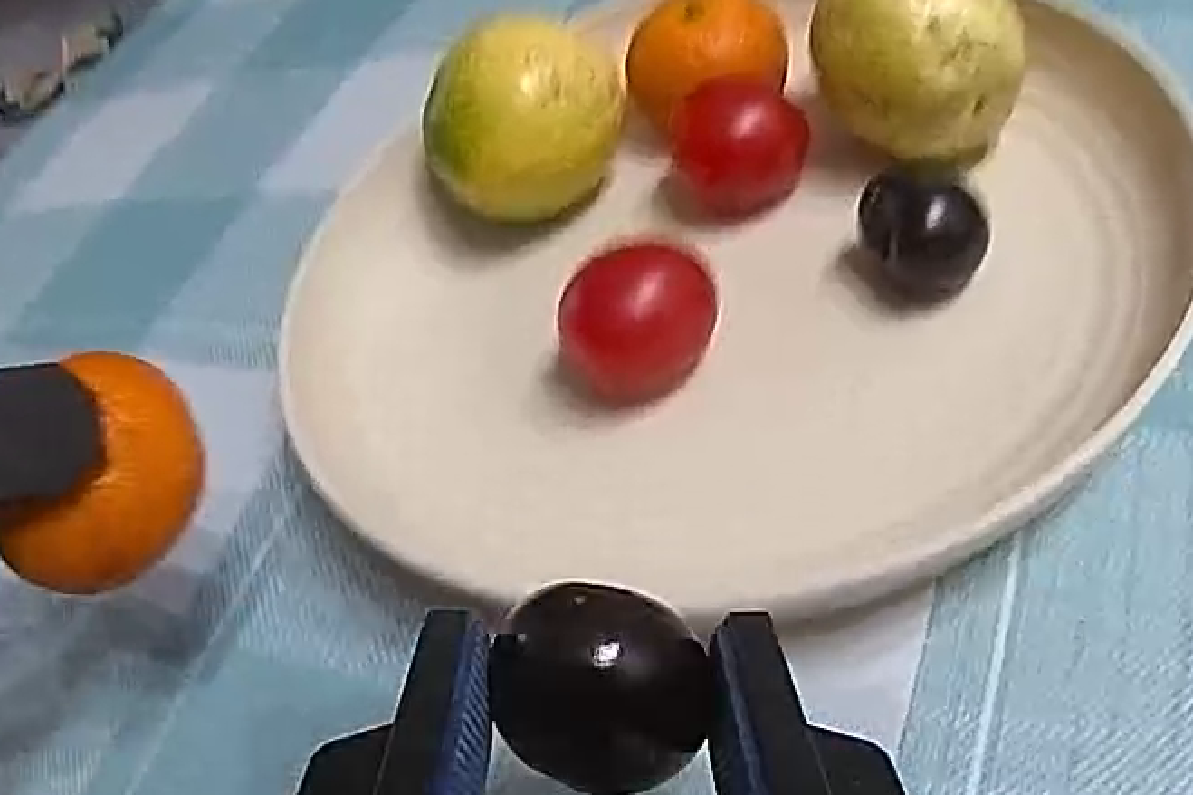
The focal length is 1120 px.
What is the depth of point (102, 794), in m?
0.197
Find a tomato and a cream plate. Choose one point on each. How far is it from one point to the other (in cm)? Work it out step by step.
Tomato: pixel (636, 308), depth ≈ 20.3 cm
Cream plate: pixel (848, 446), depth ≈ 19.8 cm
Difference across the image ≈ 4.6 cm
Depth difference = 20.3 − 19.8 = 0.5 cm
Distance = √(difference across the image² + depth difference²) = √(4.6² + 0.5²) = 4.6 cm
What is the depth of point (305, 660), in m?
0.207
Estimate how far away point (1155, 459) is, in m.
0.177
